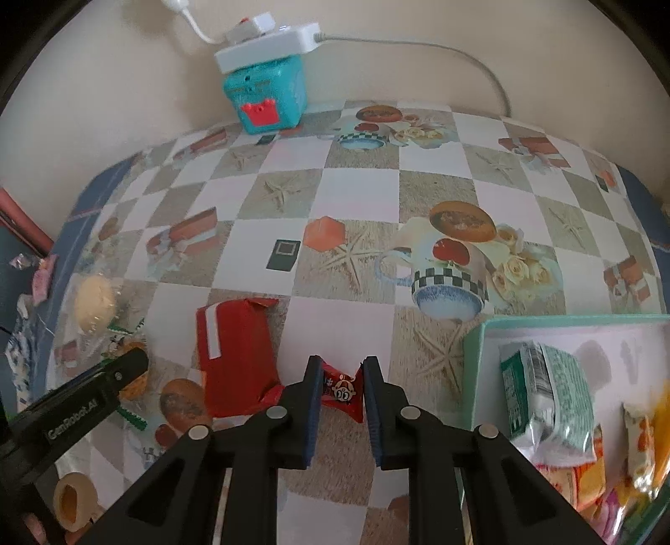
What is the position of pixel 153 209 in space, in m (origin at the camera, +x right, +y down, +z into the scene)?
(-0.222, -0.102, 0.236)

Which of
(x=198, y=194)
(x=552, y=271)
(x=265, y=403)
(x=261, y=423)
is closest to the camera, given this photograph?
(x=261, y=423)

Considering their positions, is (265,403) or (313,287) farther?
(313,287)

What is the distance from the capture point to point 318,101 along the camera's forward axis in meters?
0.274

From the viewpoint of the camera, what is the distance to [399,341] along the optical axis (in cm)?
14.6

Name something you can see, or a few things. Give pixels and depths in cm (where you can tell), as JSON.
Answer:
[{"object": "mint-rimmed box", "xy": [475, 348], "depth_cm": 11.3}, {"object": "small red candy packet", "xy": [342, 387], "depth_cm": 10.9}, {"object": "tape roll", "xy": [73, 499]}, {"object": "green-and-white packet", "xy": [549, 398], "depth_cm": 8.3}]

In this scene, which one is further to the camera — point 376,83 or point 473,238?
point 376,83

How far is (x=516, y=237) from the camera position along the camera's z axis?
0.530 feet

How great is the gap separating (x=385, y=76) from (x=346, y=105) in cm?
6.4

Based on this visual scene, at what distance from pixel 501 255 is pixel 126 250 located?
367 millimetres

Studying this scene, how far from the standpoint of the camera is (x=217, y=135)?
0.281 m

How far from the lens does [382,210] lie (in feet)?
0.604

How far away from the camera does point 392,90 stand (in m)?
0.246

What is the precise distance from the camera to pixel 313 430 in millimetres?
72

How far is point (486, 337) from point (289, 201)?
178 mm

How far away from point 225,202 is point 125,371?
0.170 meters

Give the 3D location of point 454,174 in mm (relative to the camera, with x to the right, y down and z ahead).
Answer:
(101, -106, 192)

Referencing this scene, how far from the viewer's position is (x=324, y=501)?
11.3 cm
